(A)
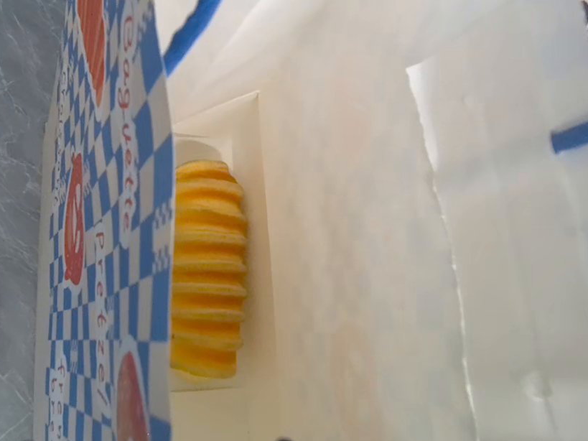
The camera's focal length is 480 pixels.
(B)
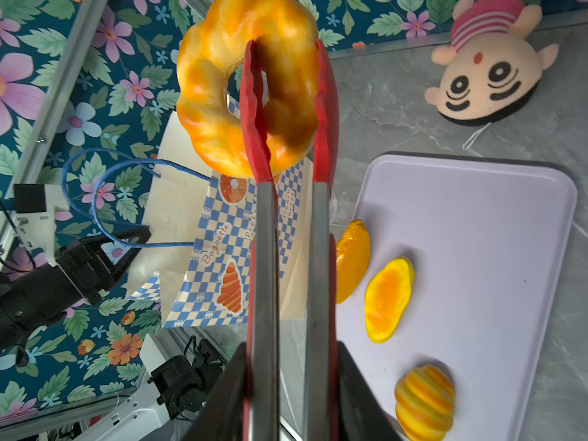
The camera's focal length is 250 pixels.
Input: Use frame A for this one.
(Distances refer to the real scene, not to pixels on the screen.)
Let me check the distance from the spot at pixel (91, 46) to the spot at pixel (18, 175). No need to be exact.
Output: Estimated: 274 mm.
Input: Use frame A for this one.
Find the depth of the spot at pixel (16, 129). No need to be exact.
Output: Looks like 324 mm.
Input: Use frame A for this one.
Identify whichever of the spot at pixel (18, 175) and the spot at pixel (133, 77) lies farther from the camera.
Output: I'd go with the spot at pixel (18, 175).
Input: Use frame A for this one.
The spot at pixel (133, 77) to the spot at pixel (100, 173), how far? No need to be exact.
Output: 22 mm
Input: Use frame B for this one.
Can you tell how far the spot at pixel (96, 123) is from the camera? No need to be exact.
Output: Estimated at 536 mm.
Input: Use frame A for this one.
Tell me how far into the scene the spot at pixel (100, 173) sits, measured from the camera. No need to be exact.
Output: Maybe 92 mm.
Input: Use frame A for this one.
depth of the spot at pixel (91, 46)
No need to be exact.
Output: Approximately 97 mm.
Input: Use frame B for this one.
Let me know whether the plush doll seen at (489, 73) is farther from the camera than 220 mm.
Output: Yes
